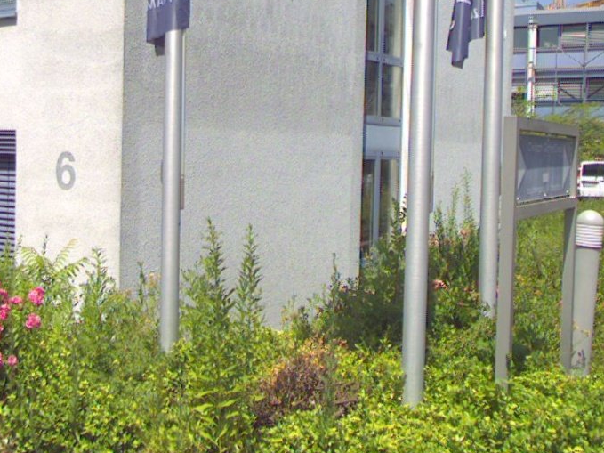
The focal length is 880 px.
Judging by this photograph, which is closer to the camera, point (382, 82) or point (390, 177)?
point (382, 82)

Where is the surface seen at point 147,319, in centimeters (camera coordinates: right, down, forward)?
(-165, 95, 927)

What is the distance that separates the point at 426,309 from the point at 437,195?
1.68m

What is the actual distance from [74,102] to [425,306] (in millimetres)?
4758

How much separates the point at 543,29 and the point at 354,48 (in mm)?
49166

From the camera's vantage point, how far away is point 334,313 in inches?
276

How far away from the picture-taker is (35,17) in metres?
9.30

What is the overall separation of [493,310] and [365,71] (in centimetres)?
979

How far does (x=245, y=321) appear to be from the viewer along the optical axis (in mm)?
11075

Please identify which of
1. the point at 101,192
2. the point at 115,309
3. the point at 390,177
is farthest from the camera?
the point at 390,177

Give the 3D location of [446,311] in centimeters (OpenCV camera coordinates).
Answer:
(94, 54, 619)

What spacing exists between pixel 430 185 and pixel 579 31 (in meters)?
52.8

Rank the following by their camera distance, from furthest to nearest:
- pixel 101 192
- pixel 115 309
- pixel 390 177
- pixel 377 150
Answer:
1. pixel 390 177
2. pixel 377 150
3. pixel 101 192
4. pixel 115 309

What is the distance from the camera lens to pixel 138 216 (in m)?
9.13

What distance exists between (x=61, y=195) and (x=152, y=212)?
101 centimetres

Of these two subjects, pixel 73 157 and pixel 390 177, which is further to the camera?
pixel 390 177

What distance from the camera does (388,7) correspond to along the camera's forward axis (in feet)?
49.4

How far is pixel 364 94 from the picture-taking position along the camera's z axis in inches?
537

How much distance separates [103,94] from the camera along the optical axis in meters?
8.91

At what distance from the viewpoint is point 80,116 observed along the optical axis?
9.11 meters

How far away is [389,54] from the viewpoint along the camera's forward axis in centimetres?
1472

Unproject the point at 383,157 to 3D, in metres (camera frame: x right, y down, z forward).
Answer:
(1.39, -1.16, 15.83)
